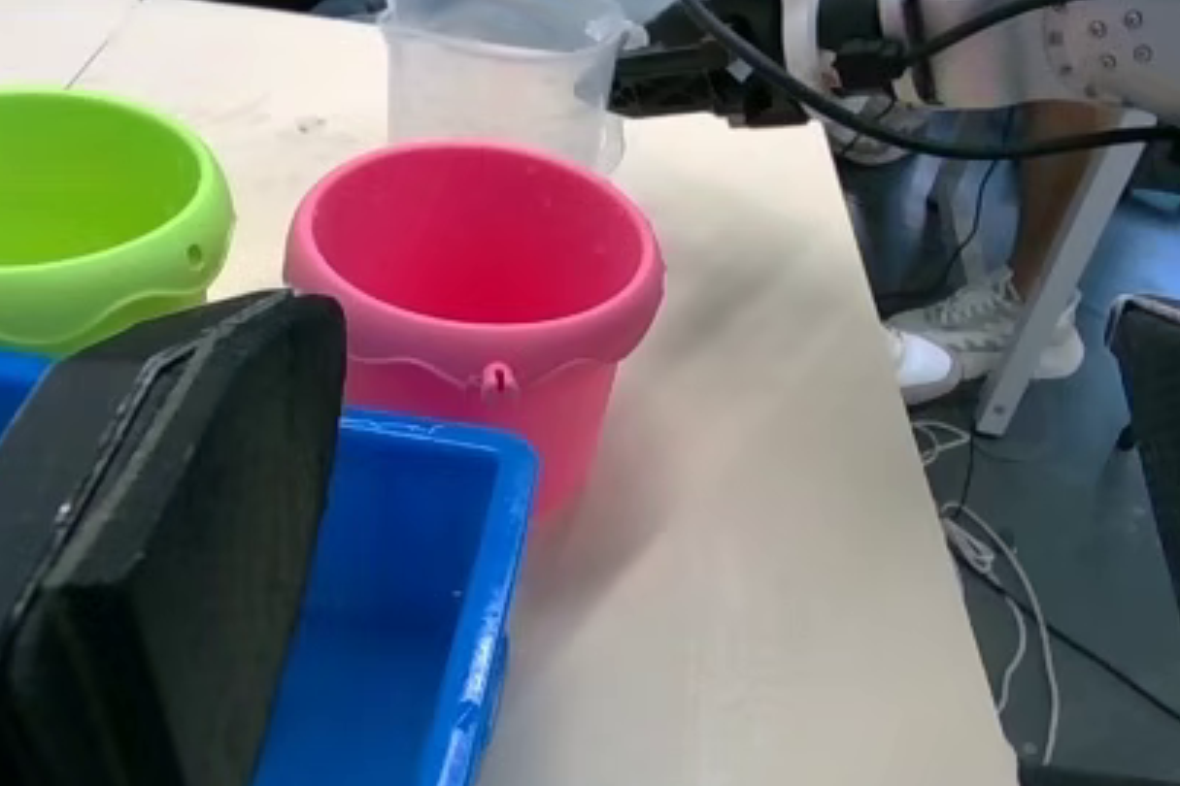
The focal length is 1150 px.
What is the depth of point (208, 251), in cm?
30.9
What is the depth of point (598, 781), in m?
0.304
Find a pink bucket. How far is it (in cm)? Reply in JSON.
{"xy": [488, 269], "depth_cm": 37.9}
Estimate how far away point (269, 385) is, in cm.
8.0
